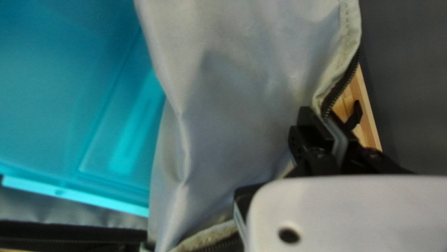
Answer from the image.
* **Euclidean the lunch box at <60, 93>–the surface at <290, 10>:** 148 millimetres
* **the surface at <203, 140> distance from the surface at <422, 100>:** 607 millimetres
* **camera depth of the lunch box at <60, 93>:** 149 millimetres
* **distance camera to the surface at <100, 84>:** 159 millimetres
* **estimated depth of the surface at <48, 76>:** 146 millimetres
